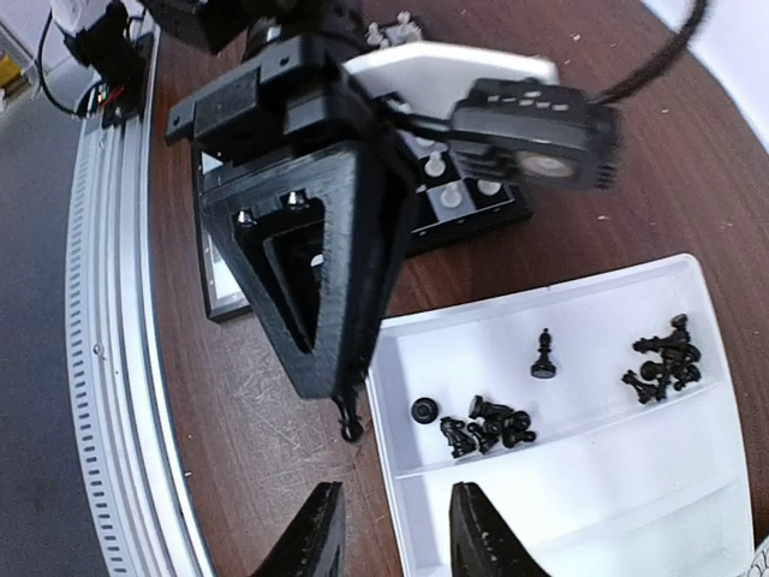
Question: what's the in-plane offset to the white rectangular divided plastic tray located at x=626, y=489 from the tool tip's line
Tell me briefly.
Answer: About 17.9 cm to the right and 15.6 cm down.

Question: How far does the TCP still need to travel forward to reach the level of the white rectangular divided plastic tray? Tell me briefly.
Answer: Looks like 10.4 cm.

